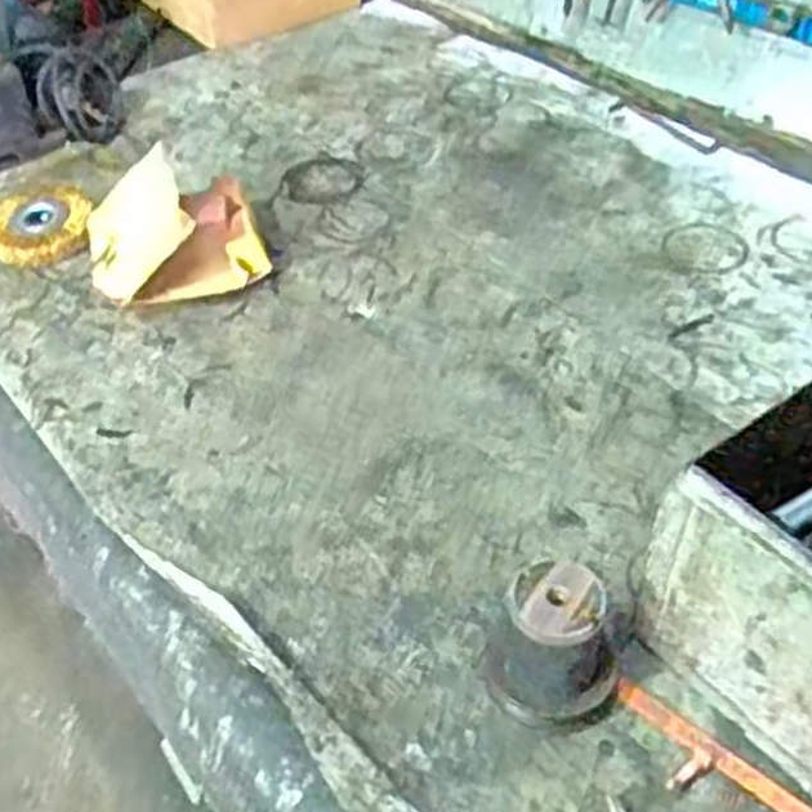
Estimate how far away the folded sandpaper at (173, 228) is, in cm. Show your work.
Edges: (88, 258), (270, 258)
True span ~ 15.5 cm
Span in the image = 270 - 88 = 182 px
Focal length ~ 1020 px
Depth = focal length * true span / span in the image = 1020 * 15.5 / 182 = 86.9 cm
